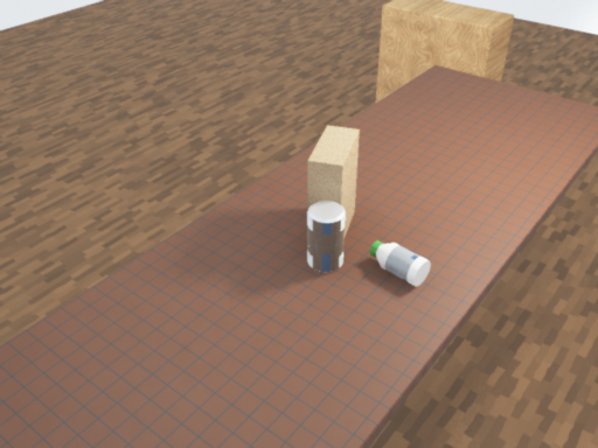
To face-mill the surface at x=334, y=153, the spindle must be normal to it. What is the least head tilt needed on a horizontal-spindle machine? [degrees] About 90 deg.
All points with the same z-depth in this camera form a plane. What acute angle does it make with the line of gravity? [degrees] About 37 deg.
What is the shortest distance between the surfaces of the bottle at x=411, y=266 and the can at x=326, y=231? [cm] About 5cm.
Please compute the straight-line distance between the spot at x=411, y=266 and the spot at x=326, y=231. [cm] About 16cm.
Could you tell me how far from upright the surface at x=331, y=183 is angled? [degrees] About 0 deg.
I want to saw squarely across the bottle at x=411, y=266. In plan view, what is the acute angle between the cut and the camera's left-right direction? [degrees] About 46 deg.
